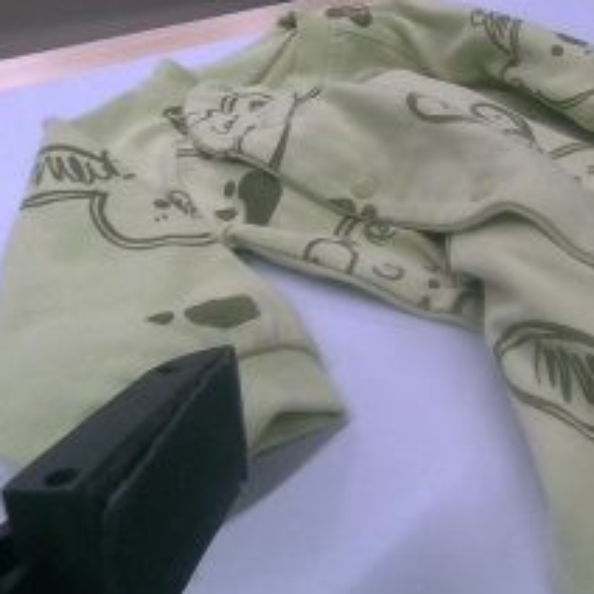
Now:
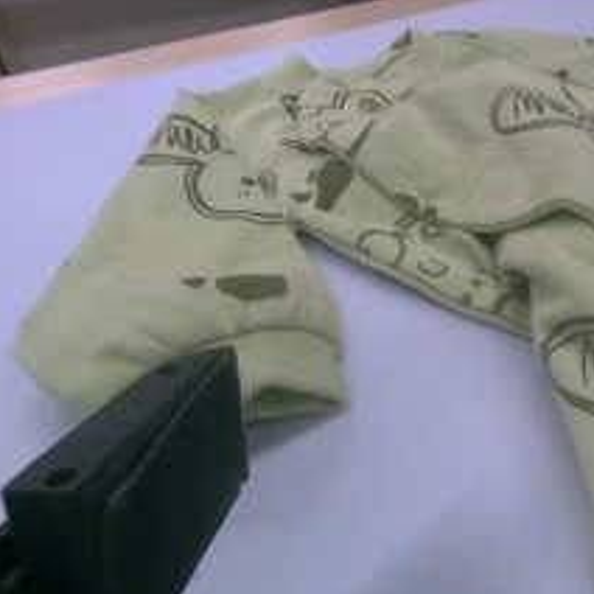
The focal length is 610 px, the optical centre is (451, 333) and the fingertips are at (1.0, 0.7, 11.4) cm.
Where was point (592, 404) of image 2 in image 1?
[546, 403]
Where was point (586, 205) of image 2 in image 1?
[531, 208]
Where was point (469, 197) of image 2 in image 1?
[408, 192]
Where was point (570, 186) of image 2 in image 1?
[512, 187]
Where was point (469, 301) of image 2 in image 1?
[428, 303]
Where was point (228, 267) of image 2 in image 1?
[179, 297]
